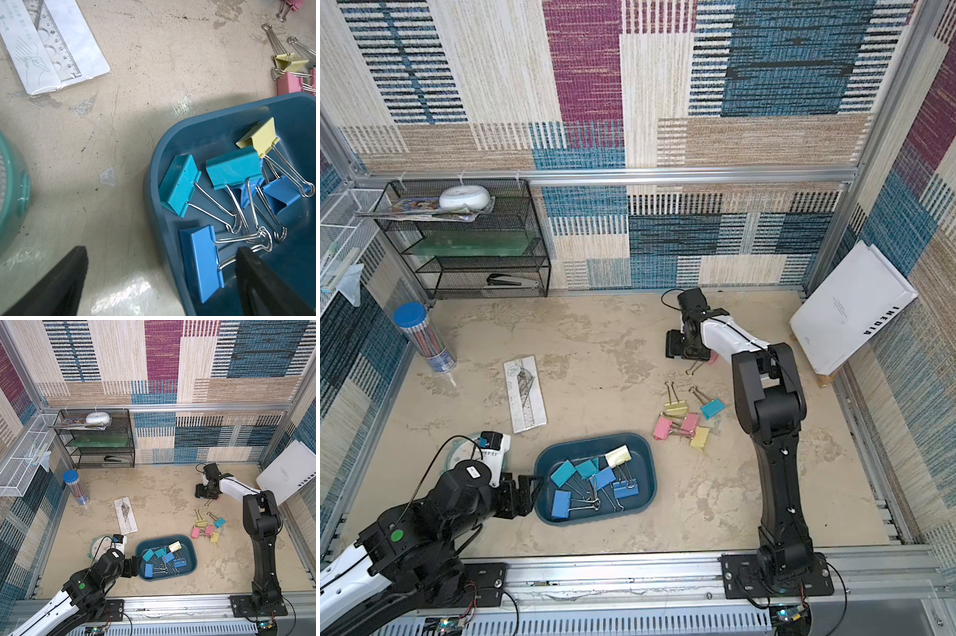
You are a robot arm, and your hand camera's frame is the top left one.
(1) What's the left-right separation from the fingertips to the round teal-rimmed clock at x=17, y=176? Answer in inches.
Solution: Should be 4.0 inches to the left.
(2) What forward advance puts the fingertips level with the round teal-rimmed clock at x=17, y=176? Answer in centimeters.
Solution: Roughly 4.1 centimeters ahead of the tips.
